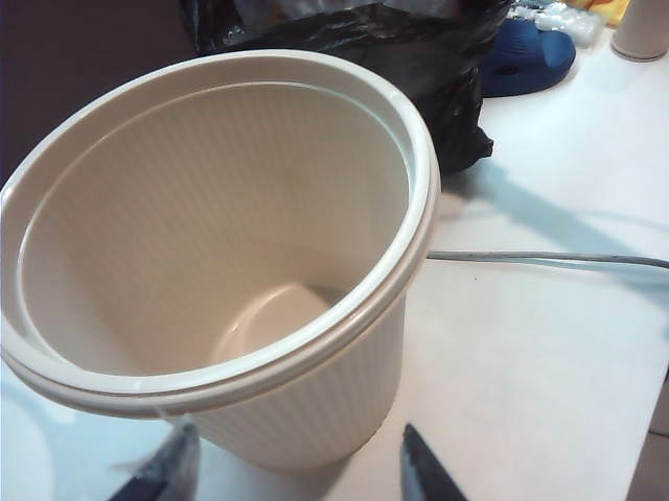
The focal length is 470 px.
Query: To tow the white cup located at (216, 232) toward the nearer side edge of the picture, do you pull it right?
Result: No.
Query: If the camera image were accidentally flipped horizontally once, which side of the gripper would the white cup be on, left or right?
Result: Right.
